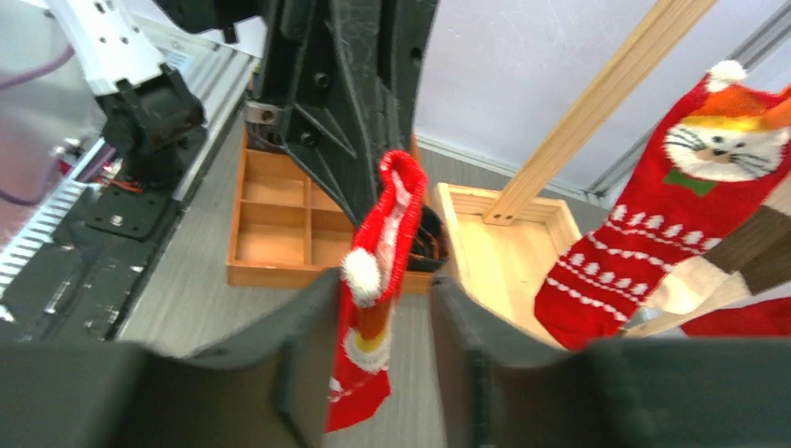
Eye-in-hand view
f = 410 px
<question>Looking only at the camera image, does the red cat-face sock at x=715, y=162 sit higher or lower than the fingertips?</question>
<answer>Higher.</answer>
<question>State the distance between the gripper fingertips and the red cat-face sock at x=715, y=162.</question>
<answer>26.1 cm.</answer>
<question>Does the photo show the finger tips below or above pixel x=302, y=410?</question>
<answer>Above.</answer>
